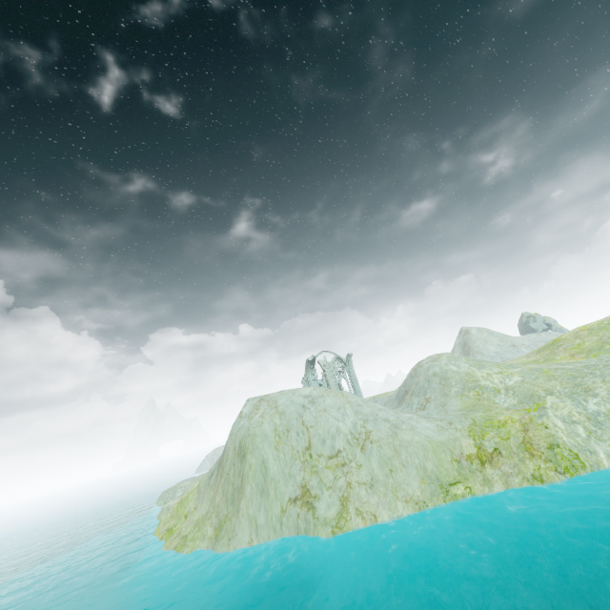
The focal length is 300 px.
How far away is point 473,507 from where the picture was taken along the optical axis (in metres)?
15.7

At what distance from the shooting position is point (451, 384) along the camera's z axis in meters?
24.8

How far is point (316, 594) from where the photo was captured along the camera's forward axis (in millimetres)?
14781

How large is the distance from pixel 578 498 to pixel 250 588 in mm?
17296

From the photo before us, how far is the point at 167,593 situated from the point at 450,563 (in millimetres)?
16333

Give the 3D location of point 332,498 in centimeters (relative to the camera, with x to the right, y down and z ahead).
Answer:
(162, 1160, 1823)

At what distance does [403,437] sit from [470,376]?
348 inches

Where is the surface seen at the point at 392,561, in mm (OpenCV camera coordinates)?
(4106, 12093, 14359)

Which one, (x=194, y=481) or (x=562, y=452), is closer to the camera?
(x=562, y=452)

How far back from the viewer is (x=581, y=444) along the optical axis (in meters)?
16.1

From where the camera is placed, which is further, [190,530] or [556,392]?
[190,530]

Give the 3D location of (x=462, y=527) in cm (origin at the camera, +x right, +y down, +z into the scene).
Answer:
(772, 1089, 1493)

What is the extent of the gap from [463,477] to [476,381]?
868cm

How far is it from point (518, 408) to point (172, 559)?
2507 cm

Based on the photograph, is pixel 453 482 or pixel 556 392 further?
pixel 556 392

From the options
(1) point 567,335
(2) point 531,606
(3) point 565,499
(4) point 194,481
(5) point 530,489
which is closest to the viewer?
(2) point 531,606

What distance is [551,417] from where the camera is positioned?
17750 millimetres

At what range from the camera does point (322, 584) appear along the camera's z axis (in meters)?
14.8

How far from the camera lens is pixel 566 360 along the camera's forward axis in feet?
88.9

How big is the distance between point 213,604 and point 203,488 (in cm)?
1172

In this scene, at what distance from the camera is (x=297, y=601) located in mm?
15492

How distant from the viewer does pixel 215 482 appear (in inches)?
967

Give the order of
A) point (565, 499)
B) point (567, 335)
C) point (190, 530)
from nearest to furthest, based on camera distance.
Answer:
1. point (565, 499)
2. point (190, 530)
3. point (567, 335)
